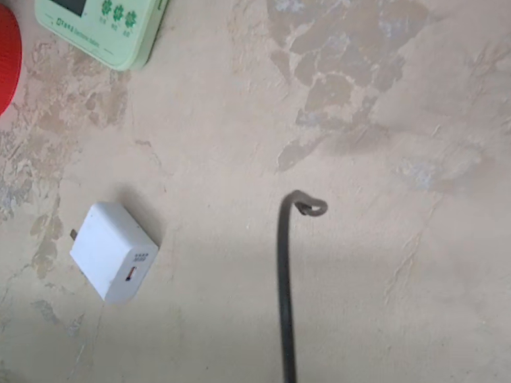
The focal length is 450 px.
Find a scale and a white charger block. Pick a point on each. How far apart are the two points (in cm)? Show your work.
Scale: at (97, 2), depth ≈ 33.6 cm
White charger block: at (114, 249), depth ≈ 32.0 cm
Offset across the image ≈ 17.5 cm
Depth offset = 33.6 - 32.0 = 1.6 cm
Distance = √(offset across the image² + depth offset²) = √(17.5² + 1.6²) = 17.6 cm
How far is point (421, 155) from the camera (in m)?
0.24
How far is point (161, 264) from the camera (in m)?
0.34
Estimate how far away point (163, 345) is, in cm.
33.5
